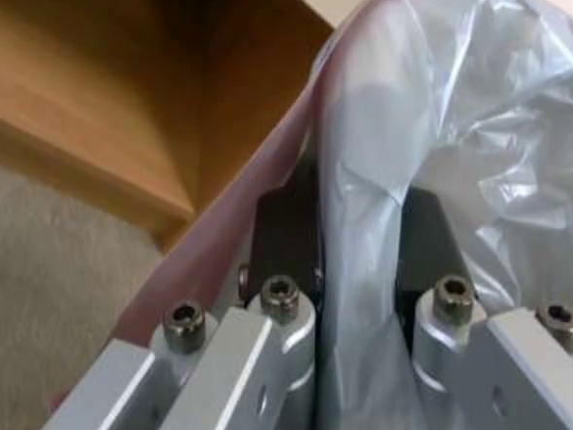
What distance is the surface at (399, 69) from the camera at?
Answer: 120 mm
In this picture, how far from the camera is the surface at (133, 96)?
Answer: 472 mm
How far into the scene is the surface at (525, 354), counting from the camera?
Answer: 77 mm
Find the distance between the surface at (30, 302) and the camera.
Answer: 414 mm
How far off is the surface at (254, 132) from whoever took this picture?
Answer: 428 mm
How far back from the lens is the surface at (98, 119)?
Answer: 435 mm
Between the surface at (98, 119) and the surface at (30, 302), what's the distance?
Answer: 132 mm
What is the distance between the surface at (254, 132) and the surface at (133, 96), measured point to point?
Answer: 134 mm
